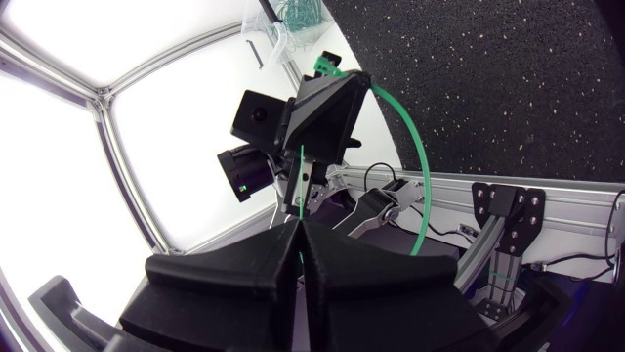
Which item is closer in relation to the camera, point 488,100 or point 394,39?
point 488,100

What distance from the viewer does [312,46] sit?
0.636 metres

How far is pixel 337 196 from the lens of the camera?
1.065 m

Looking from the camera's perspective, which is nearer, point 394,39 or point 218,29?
point 394,39

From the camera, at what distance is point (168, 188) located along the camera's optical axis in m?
0.704

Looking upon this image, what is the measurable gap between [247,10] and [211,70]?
31.8cm

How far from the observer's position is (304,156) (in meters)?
0.177

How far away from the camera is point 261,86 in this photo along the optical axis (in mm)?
808

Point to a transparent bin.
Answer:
(291,18)

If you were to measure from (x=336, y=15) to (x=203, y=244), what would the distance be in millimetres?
838

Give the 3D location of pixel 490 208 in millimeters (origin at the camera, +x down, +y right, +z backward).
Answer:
(70, 300, -256)

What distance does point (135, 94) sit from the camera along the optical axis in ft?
2.109

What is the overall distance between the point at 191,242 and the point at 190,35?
78.1cm

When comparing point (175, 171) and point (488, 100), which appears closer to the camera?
point (488, 100)

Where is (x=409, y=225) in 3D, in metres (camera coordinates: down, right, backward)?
(0.194, 0.341, -0.638)

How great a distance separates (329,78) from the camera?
0.136m

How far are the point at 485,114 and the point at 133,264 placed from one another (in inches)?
41.97

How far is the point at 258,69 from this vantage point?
0.801m
